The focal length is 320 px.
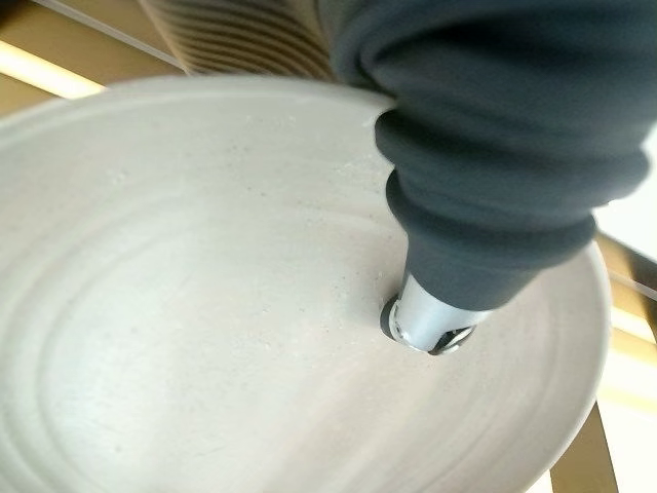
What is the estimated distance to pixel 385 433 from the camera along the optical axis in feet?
0.520

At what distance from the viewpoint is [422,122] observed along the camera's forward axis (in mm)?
67

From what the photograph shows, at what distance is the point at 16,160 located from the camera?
67 millimetres

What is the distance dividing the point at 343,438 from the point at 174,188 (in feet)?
0.442

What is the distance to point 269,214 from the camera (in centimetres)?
10.5

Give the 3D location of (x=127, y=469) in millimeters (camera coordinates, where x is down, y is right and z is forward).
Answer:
(82, -84, 129)

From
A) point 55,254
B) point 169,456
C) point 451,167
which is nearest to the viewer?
point 451,167

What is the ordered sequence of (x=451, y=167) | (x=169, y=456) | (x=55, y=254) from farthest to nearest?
(x=169, y=456) > (x=55, y=254) > (x=451, y=167)

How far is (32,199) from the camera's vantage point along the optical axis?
76 mm

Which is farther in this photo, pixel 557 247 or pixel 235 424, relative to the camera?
pixel 235 424

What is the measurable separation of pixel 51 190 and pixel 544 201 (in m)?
0.112

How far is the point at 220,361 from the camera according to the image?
0.134 meters

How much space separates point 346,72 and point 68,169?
2.68 inches

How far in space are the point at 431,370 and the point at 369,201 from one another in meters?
0.088

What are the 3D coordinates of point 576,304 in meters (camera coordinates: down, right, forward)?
(0.014, 0.085, 0.114)

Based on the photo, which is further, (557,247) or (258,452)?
(258,452)

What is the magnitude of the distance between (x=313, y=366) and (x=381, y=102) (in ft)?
0.360

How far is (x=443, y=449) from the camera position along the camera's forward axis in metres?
0.158

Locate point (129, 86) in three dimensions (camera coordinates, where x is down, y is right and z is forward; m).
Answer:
(-0.037, -0.042, 0.066)

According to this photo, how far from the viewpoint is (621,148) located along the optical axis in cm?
6.2

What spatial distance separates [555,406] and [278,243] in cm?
13.8

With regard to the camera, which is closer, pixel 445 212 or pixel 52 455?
pixel 445 212

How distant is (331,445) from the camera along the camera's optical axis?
157 mm
